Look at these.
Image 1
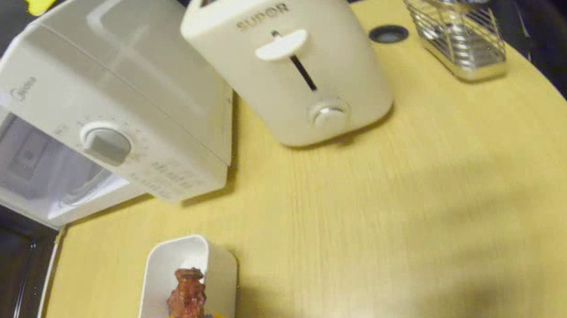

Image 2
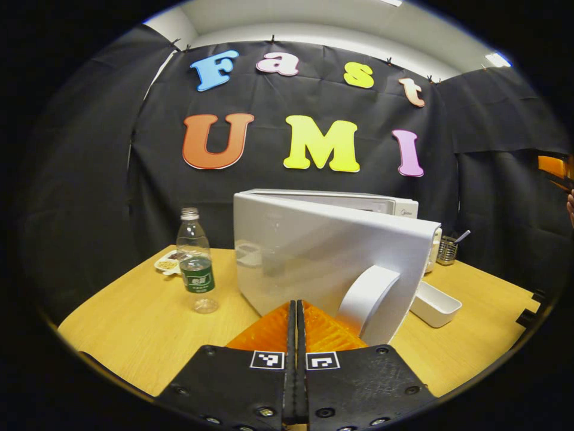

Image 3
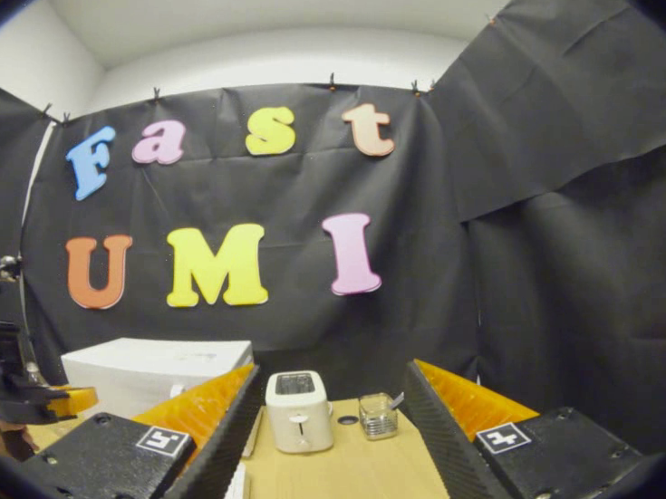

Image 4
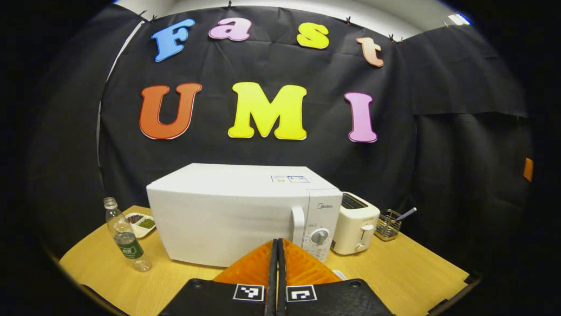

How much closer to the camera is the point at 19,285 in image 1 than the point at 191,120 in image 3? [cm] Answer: 71.7 centimeters
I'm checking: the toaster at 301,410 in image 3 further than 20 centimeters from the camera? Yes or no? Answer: Yes
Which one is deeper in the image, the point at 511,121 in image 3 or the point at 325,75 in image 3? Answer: The point at 325,75 in image 3
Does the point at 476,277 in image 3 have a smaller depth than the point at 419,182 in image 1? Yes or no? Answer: No
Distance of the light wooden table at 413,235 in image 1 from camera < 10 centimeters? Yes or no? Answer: No
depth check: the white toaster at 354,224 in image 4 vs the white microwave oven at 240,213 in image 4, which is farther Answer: The white toaster
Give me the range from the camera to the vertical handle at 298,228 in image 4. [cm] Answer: 28.5 centimeters
